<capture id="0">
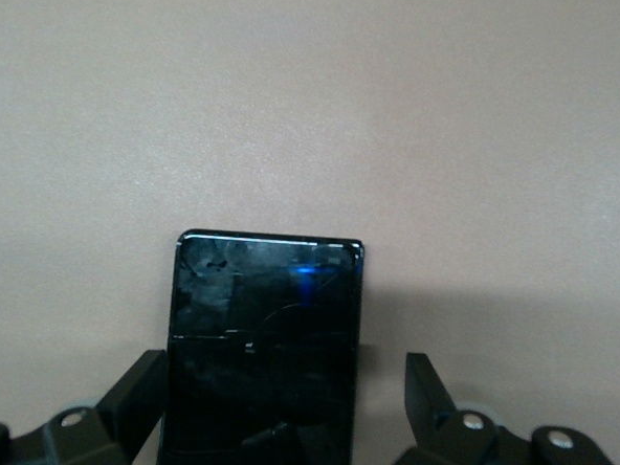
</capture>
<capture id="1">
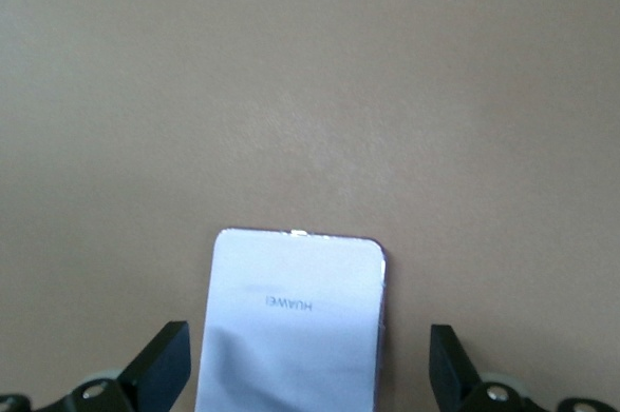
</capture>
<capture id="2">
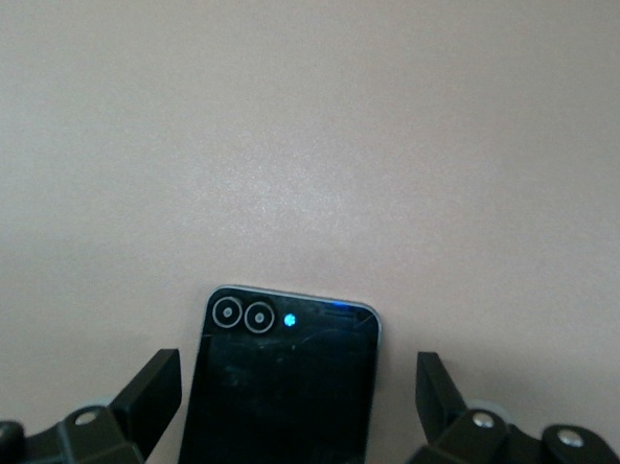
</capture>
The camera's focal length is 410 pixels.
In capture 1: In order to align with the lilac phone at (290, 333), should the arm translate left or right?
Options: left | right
left
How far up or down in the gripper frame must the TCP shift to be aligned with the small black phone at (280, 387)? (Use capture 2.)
Down by 0.01 metres
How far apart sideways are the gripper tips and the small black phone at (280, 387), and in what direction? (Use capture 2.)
Left by 0.01 metres
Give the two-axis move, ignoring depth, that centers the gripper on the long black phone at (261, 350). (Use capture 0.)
Left by 0.01 metres, then up by 0.01 metres
